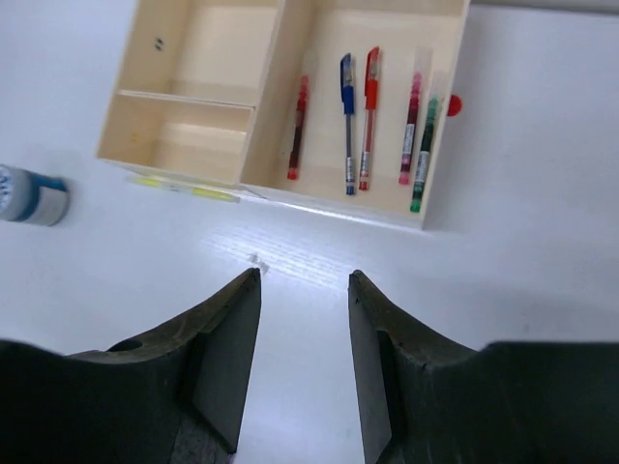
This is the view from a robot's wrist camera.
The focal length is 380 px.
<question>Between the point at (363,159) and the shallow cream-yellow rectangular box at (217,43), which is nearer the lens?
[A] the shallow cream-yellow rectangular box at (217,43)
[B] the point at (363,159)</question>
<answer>[B]</answer>
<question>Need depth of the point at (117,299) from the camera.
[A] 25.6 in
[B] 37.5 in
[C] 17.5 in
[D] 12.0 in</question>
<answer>[C]</answer>
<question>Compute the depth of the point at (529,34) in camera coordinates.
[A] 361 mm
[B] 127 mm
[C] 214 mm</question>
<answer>[A]</answer>
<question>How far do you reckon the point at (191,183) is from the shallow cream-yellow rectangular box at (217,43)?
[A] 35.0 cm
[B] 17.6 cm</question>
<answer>[B]</answer>
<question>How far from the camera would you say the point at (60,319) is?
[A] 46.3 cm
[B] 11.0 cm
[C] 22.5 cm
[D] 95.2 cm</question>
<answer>[A]</answer>
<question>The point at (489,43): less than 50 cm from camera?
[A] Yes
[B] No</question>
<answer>[A]</answer>
